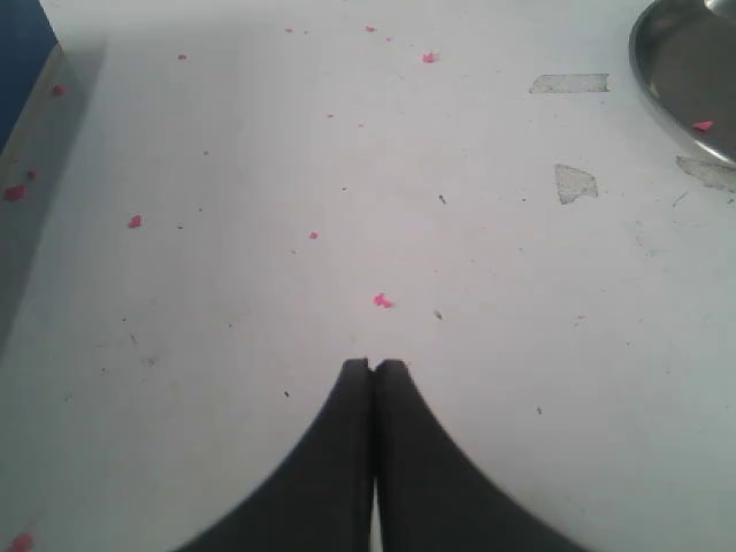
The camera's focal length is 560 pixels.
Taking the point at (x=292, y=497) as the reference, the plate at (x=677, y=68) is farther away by 29.8 centimetres.
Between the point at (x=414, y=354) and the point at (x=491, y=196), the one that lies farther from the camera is the point at (x=491, y=196).
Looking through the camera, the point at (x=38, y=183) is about 32.4 centimetres away.
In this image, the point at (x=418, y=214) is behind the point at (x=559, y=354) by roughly 5.8 centimetres.
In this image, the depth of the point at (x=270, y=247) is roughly 28.3 centimetres.
